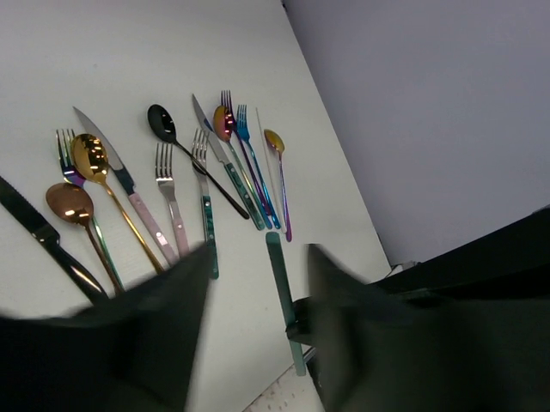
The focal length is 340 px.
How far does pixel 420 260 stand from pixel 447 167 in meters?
0.217

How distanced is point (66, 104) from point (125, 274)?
209mm

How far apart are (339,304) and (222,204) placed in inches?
16.47

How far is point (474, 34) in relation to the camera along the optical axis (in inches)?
23.08

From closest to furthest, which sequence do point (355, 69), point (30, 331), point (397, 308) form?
point (30, 331)
point (397, 308)
point (355, 69)

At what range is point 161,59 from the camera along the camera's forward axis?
0.494 m

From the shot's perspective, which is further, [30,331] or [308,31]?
[308,31]

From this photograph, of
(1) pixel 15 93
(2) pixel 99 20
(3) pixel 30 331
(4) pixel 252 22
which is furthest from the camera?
(4) pixel 252 22

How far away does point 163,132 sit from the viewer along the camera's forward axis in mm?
447

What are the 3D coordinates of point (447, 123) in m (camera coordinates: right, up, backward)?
(0.343, 0.172, -0.650)

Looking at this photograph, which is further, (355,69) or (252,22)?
(355,69)

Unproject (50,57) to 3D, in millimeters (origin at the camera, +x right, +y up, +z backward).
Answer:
(-259, 179, -388)

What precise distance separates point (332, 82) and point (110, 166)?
567 millimetres

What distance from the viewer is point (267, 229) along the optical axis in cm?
54.1

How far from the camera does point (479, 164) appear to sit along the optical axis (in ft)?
2.076

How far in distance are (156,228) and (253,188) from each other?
0.593 feet

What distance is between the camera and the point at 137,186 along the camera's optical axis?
41.5 cm

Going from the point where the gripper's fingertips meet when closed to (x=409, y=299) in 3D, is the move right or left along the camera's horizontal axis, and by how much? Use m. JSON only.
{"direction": "right", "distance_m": 0.063}

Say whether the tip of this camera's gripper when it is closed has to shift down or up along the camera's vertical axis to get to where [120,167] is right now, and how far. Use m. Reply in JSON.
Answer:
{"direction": "up", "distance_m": 0.069}

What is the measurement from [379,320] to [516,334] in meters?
0.033

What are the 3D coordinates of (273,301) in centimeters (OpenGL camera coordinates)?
(0.3, -13.7, -50.6)

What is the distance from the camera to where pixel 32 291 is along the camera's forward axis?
1.038 feet

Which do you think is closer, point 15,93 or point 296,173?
point 15,93

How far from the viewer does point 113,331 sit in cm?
6.1

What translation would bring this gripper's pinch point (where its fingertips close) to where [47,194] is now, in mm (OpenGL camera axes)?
(-227, 34, -195)

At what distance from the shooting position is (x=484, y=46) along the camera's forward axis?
582mm

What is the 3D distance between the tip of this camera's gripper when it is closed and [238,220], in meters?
0.360
